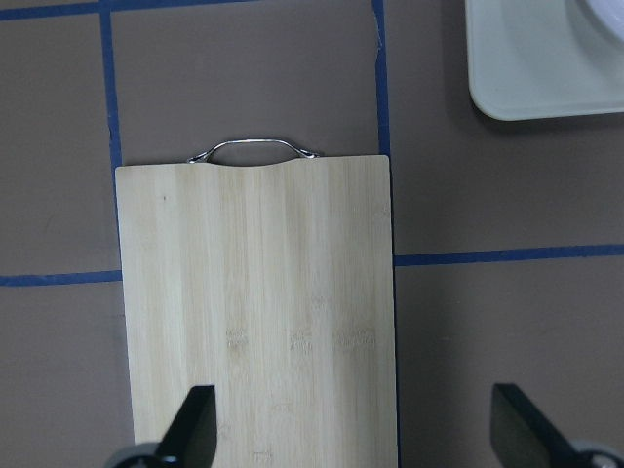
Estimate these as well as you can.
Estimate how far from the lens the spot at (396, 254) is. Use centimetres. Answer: 40.6
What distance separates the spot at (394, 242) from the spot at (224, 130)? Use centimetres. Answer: 18.2
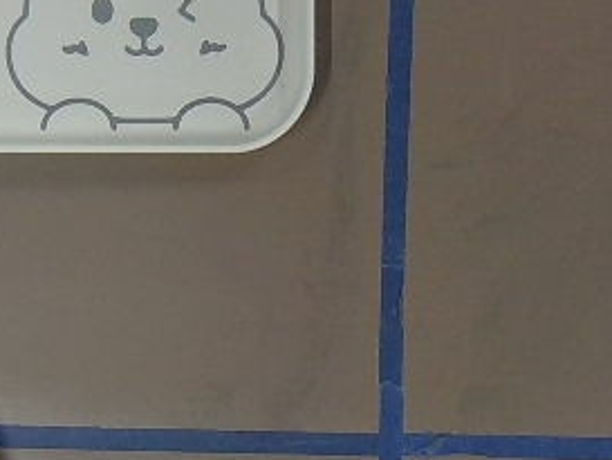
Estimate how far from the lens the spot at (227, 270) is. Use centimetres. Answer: 44.4
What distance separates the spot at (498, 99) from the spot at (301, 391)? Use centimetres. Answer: 14.8
